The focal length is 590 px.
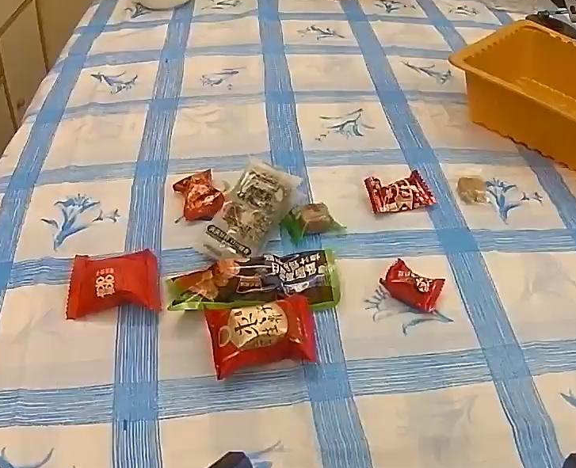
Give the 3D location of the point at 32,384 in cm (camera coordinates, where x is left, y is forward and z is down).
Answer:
(16.5, 34.1, 8.7)

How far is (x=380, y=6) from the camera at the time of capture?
79.9 centimetres

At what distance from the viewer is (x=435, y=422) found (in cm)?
32.3

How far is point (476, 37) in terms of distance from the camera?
74.0cm

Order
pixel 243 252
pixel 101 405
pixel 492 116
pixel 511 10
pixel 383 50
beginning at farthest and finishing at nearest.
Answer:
pixel 511 10, pixel 383 50, pixel 492 116, pixel 243 252, pixel 101 405

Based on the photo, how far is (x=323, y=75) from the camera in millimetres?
628

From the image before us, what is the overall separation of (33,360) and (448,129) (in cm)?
41.8

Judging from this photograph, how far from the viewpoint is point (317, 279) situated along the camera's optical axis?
381 millimetres

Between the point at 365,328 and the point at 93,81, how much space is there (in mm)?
429

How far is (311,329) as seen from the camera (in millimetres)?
358

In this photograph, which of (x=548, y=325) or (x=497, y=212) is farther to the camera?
(x=497, y=212)

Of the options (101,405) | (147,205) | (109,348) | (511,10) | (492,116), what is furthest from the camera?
(511,10)

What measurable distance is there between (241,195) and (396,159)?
0.159 m

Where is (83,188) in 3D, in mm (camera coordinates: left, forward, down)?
(173, 478, -41)

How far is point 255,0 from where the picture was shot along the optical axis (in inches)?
31.23

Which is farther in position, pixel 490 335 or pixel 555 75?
pixel 555 75

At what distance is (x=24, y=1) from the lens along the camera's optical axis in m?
1.384

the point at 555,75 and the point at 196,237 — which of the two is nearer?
the point at 196,237

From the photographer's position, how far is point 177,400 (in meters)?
0.334

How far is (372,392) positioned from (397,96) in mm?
358

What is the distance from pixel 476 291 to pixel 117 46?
52.0 centimetres

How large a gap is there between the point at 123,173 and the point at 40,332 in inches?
6.62

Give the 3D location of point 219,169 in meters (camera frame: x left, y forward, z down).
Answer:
(0.058, 0.497, -0.054)
